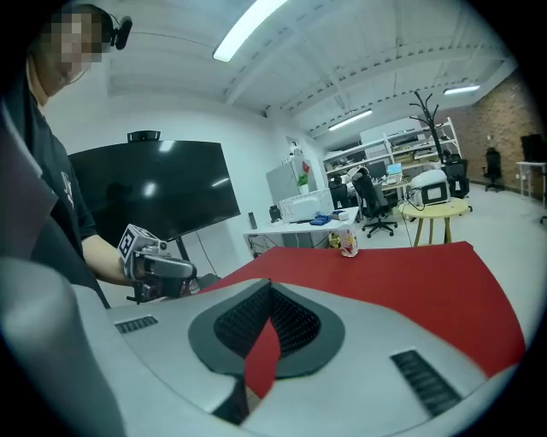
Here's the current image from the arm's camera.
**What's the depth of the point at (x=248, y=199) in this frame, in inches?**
The camera is 67.9 inches from the point at (x=248, y=199).

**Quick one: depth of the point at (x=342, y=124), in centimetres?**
About 258.5 centimetres.

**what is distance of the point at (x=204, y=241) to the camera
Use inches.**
49.5 inches from the camera.

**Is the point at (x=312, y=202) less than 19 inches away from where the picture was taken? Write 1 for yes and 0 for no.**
0

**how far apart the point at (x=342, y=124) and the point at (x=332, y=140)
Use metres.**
About 1.188 metres, straight-line.

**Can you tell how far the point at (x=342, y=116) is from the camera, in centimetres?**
The depth is 286.3 centimetres.

